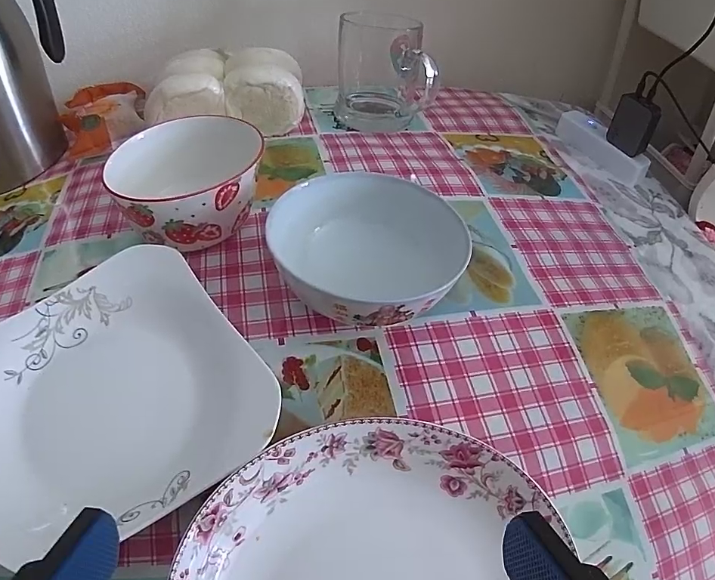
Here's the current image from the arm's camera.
### Is point (642,308) nearer to the point the photo was taken from than point (605,488)?
no

### Is it the case that point (562,167) is closer to the camera than point (366,502)?
no

### Give me the depth of point (171,513). Report lengths in cm. Just the number.
18.9

### What is the distance between point (171,513) and point (197,424), measured point to point? Report lengths in cm. Just the number.
4.8

### depth check: point (381,358) vs point (197,424), which is farther
point (381,358)

